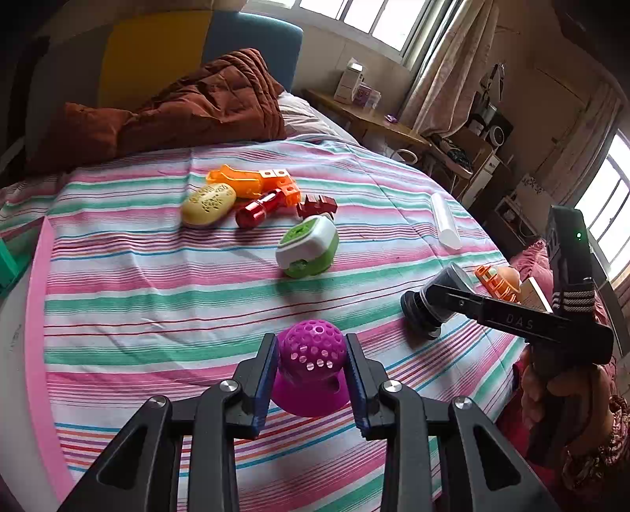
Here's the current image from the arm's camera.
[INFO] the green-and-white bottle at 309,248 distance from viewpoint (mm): 191
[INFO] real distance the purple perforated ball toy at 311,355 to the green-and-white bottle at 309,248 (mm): 107
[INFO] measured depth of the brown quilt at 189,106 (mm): 283
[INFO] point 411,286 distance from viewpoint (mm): 269
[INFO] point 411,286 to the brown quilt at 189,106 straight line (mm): 422
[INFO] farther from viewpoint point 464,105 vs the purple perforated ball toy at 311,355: point 464,105
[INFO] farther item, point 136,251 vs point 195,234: point 195,234
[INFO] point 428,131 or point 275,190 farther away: point 428,131
